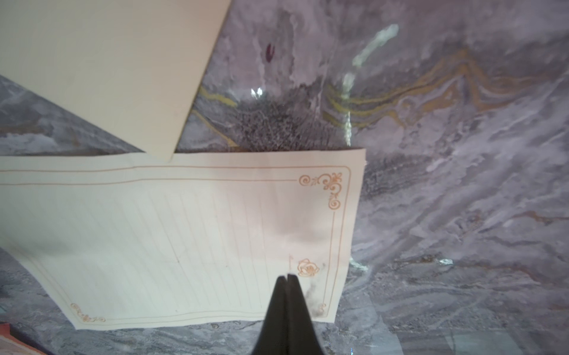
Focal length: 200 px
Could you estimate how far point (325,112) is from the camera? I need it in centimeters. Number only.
7.9

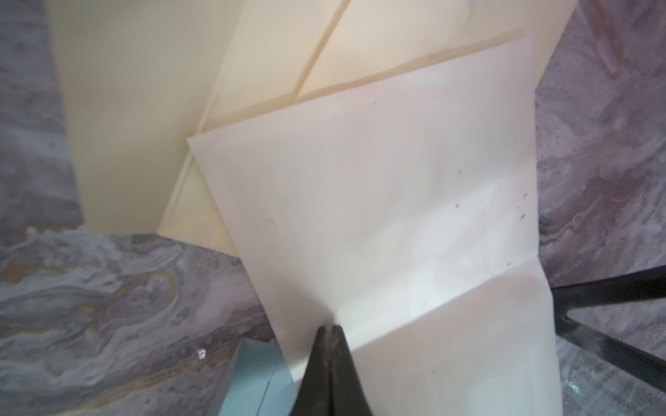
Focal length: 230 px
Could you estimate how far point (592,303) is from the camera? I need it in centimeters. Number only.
11.2

